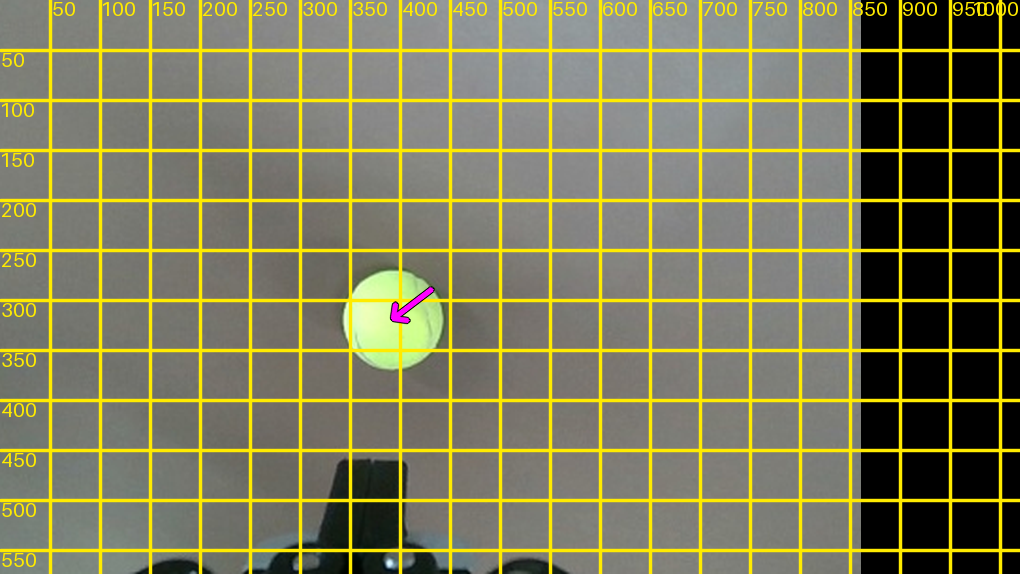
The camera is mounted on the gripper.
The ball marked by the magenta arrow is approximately 6.9 centimetres in width.
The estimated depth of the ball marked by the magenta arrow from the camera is 48.5 centimetres.
